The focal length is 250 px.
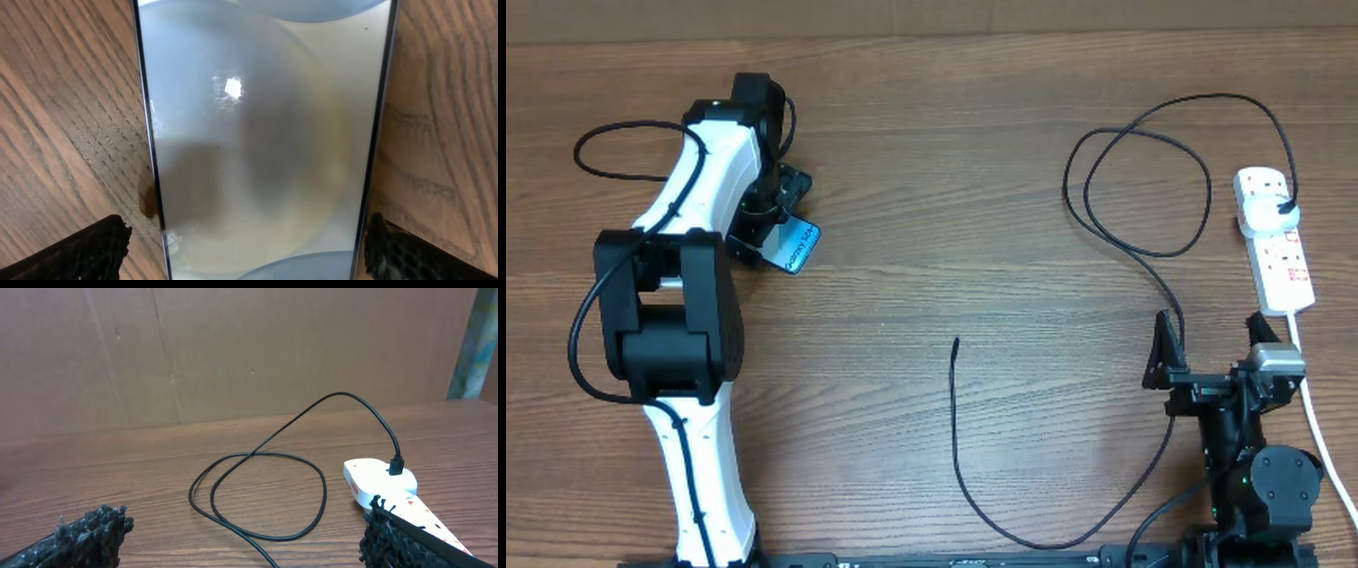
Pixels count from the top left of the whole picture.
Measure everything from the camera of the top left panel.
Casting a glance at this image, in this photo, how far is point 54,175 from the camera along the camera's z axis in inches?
4.11

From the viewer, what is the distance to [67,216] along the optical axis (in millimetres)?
110

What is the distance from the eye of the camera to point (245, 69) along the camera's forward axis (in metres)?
0.075

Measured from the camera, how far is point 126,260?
116mm

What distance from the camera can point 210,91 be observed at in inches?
3.03

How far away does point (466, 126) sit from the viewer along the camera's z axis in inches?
3.39

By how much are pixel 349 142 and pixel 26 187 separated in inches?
5.20

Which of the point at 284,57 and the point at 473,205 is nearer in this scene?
the point at 284,57

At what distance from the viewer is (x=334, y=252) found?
0.307ft

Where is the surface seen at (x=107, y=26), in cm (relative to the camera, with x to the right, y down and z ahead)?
(-4.8, -3.9, 8.5)

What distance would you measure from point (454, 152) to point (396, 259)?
4.3cm

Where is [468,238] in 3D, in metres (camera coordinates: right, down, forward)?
(0.087, 0.039, 0.100)

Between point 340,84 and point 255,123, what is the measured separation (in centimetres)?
2.8

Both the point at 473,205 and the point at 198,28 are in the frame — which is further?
the point at 473,205

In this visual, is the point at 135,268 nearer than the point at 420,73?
No

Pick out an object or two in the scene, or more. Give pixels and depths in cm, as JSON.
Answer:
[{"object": "phone", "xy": [257, 133], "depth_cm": 8.0}]

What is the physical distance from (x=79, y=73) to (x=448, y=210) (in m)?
0.148

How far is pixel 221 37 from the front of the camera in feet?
0.236
